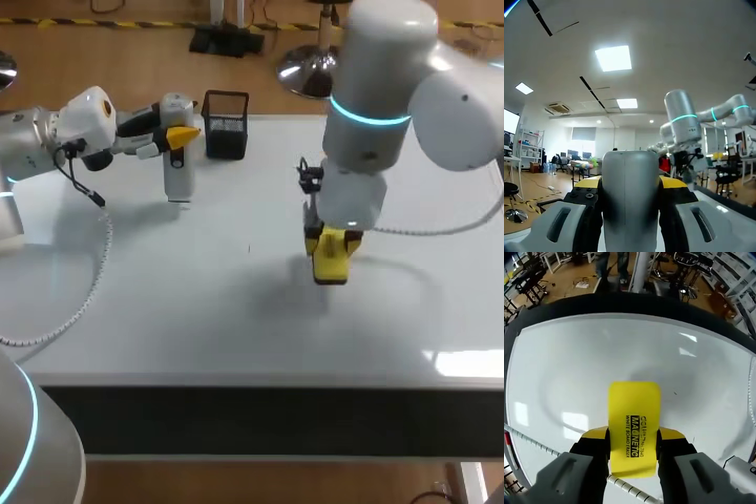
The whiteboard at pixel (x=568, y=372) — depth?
16.9 cm
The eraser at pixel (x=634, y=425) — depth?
9.1 cm
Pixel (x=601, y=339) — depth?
18.1 cm
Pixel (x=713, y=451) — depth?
15.9 cm
